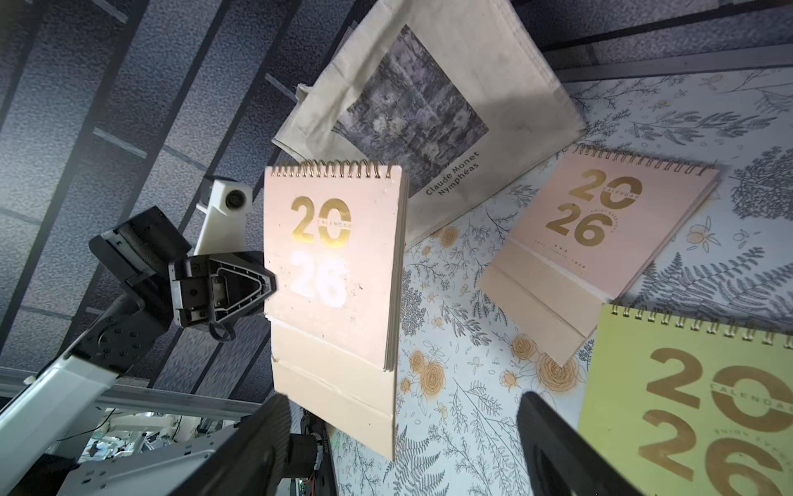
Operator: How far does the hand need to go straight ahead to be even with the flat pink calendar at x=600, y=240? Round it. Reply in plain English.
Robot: Along the tool axis, the flat pink calendar at x=600, y=240 sits beyond the tool tip by 8 in.
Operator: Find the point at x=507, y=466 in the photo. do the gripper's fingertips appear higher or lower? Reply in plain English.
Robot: The gripper's fingertips are higher in the photo.
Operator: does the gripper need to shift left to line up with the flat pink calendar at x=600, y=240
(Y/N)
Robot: N.
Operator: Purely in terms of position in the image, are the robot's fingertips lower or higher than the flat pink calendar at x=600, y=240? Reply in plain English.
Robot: In the image, the robot's fingertips appear lower than the flat pink calendar at x=600, y=240.
